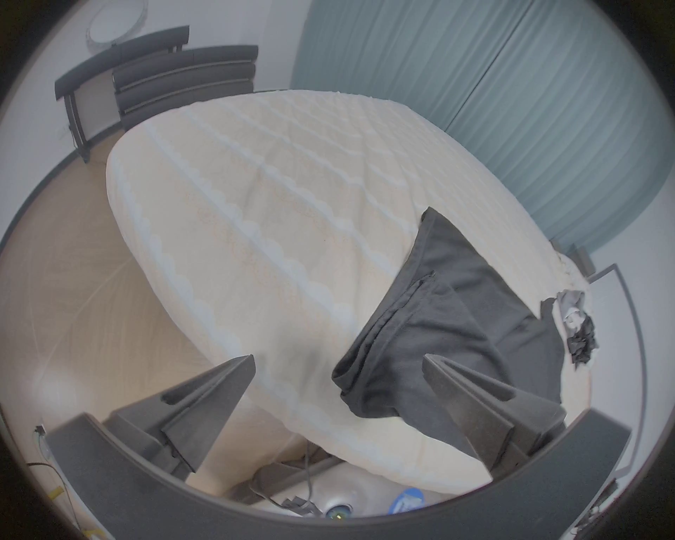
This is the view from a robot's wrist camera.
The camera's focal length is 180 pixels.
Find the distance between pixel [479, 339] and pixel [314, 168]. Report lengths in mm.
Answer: 296 mm
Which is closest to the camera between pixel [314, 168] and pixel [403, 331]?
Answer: pixel [403, 331]
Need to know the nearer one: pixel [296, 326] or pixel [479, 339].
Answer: pixel [296, 326]
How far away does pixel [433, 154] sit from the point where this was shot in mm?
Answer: 464 mm
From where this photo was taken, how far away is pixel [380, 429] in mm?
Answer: 118 mm
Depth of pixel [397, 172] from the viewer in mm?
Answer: 290 mm
